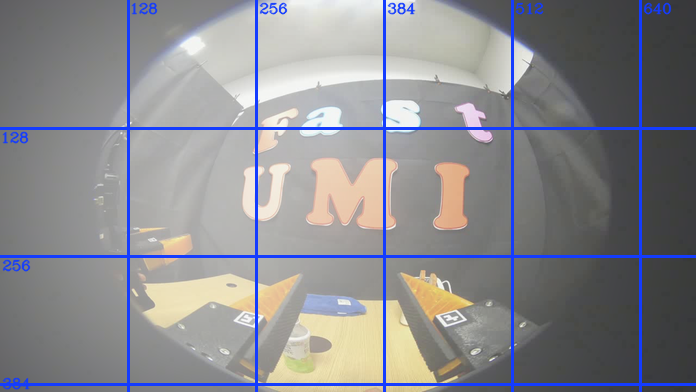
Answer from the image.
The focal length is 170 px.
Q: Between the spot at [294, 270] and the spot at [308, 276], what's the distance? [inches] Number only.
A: 2.5
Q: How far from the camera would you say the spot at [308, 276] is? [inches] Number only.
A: 23.8
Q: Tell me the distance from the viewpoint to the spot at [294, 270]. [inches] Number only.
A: 24.2
